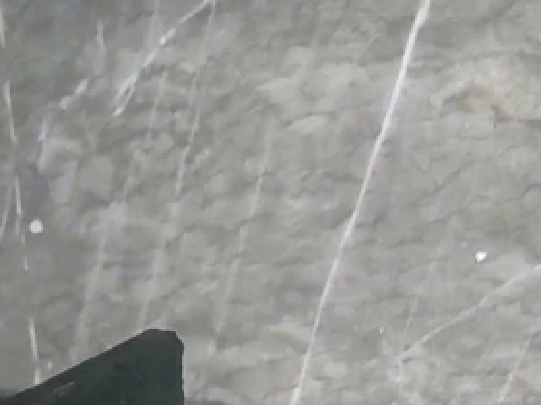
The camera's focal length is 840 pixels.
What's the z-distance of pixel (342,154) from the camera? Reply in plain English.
From the lens, pixel (342,154) is about 30.0 cm away.
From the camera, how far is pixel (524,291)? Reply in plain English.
In camera coordinates, pixel (524,291) has a depth of 26.7 cm.
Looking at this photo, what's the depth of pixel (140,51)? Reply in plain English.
Seen from the camera, pixel (140,51) lies at a depth of 34.5 cm.
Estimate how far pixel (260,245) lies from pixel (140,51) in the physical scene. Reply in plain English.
A straight line from pixel (140,51) to pixel (260,245) would be 8.9 cm long.
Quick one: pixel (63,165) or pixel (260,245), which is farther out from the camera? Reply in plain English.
Seen from the camera, of pixel (260,245) and pixel (63,165) the further one is pixel (63,165).
